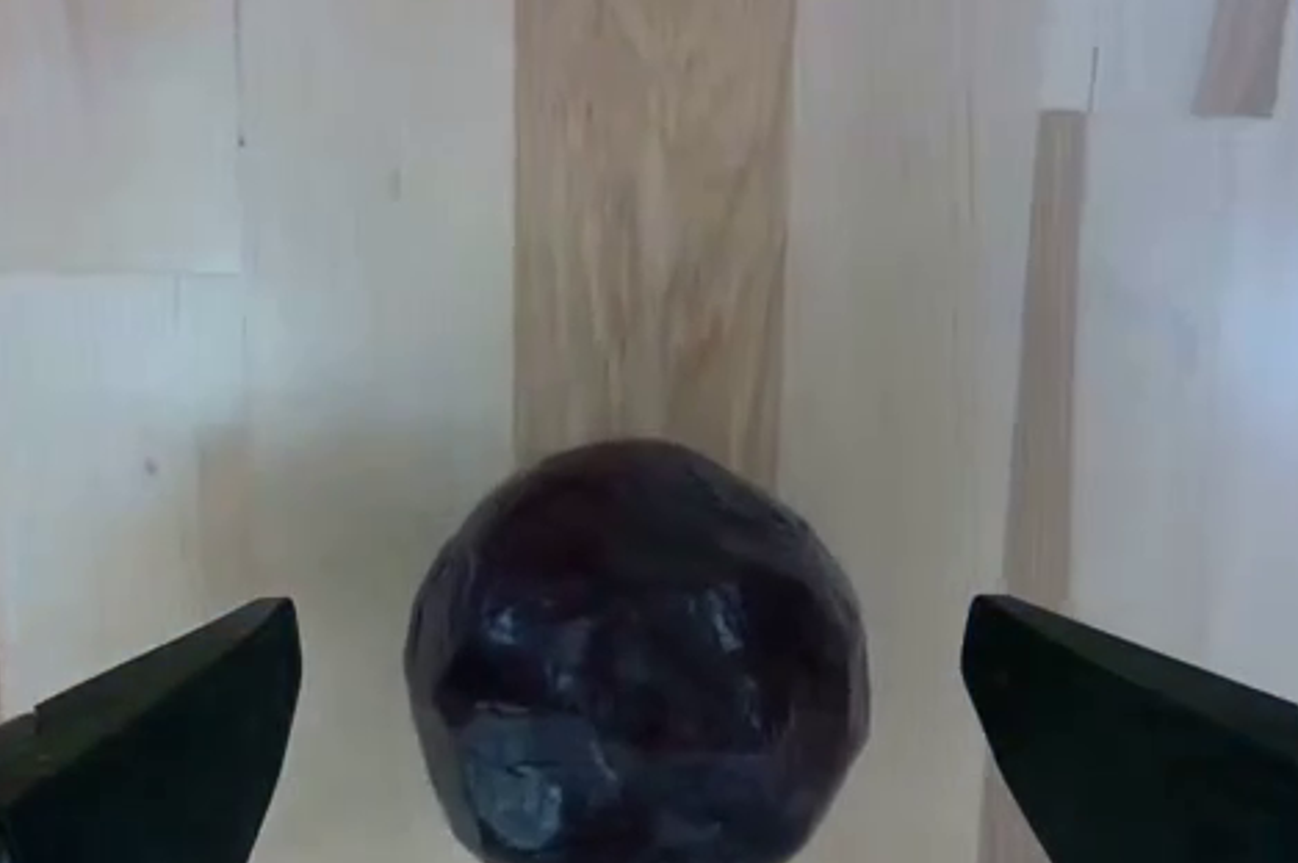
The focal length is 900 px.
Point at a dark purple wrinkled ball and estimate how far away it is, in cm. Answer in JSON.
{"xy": [637, 659], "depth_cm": 10.4}
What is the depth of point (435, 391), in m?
0.15
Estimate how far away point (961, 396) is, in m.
0.16
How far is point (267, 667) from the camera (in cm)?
9.7
